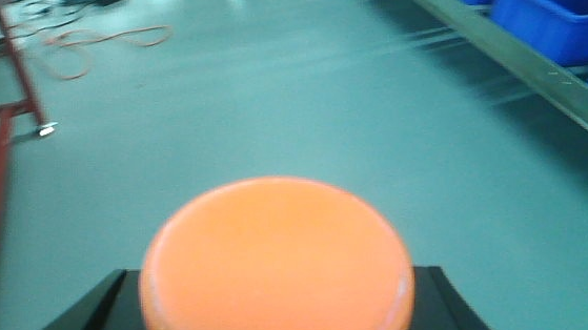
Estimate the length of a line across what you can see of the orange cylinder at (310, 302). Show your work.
Actual size ≈ 4.9 cm
Endpoints: (141, 302), (413, 302)
Size in the image = 413 - 141 = 272 px
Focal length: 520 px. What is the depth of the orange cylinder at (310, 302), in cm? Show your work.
Distance from the camera = focal length · actual size / size in the image = 520 · 4.9 / 272 = 9.4 cm
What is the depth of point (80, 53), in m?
2.282
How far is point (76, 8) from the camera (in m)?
2.592
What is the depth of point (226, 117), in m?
1.918
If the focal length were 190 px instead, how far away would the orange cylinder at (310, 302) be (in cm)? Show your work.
Distance from the camera = focal length · actual size / size in the image = 190 · 4.9 / 272 = 3.4 cm
